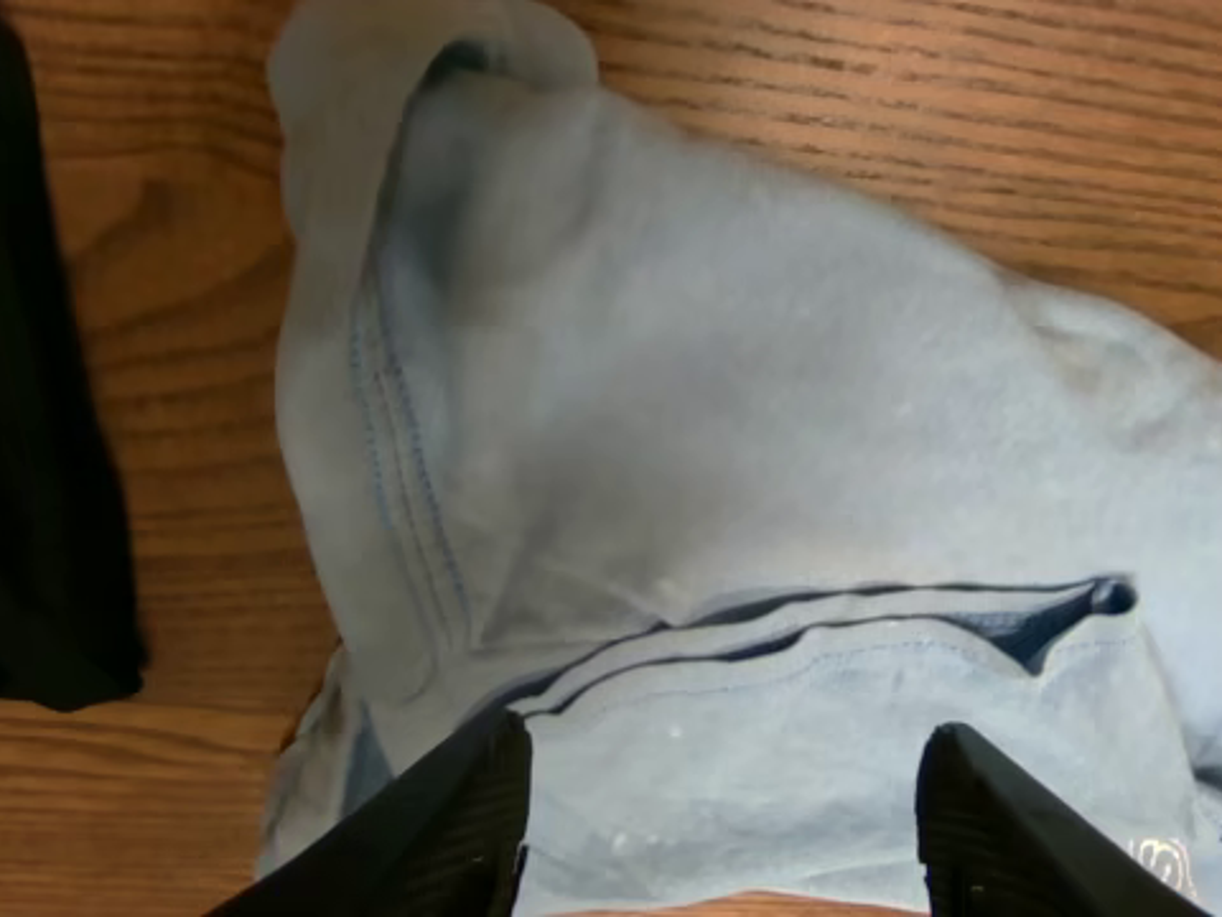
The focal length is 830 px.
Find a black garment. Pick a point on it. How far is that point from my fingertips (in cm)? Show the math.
Where the fingertips would meet: at (722, 754), depth: about 9.5 cm
Black garment: at (24, 571), depth: about 15.5 cm
Forward = object depth - fingertip depth = 15.5 - 9.5 = 6.0 cm
Right of the fingertips: about -13.3 cm
Down from the fingertips: about -1.3 cm
Total distance = sqrt(forward^2 + right^2 + down^2) = sqrt(6.0^2 + (-13.3)^2 + (-1.3)^2) = 14.6 cm
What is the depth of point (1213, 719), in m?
0.21
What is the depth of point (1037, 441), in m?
0.17
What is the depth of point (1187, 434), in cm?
17.1
